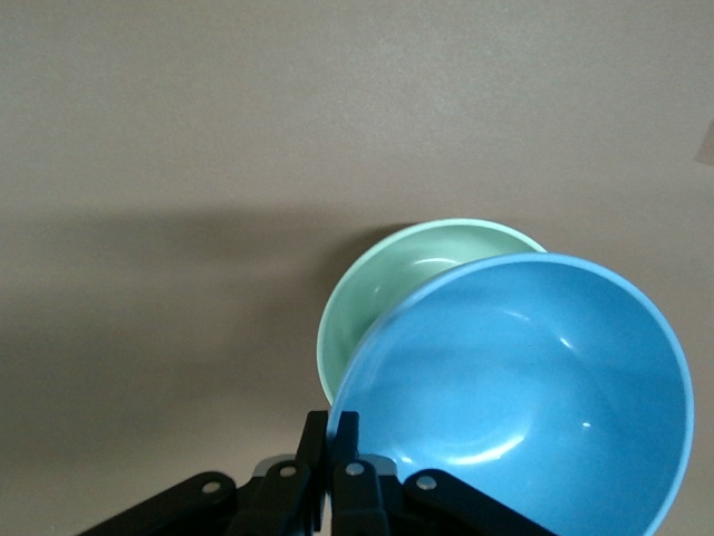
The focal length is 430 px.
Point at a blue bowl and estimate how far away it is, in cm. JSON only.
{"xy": [529, 376], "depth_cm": 17.6}
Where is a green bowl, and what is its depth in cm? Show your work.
Location: (403, 261)
Edges: (317, 349), (495, 222)
Apparent size = sqrt((495 - 317)^2 + (349 - 222)^2) = 219 px
True size: about 10.9 cm
Distance = focal length * true size / apparent size = 430 * 10.9 / 219 = 21.4 cm
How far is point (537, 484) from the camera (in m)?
0.175
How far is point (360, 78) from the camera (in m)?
0.228
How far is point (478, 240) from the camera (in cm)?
22.6
